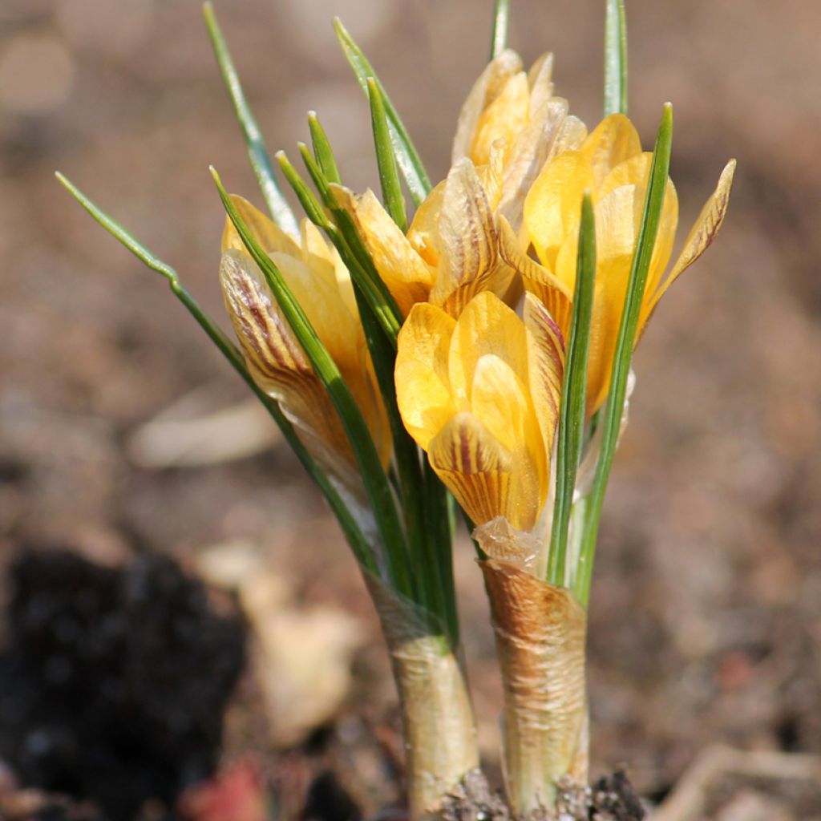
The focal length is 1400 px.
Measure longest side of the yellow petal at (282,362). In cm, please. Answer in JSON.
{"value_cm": 2.8}
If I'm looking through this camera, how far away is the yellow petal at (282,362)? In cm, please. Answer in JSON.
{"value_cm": 15.1}
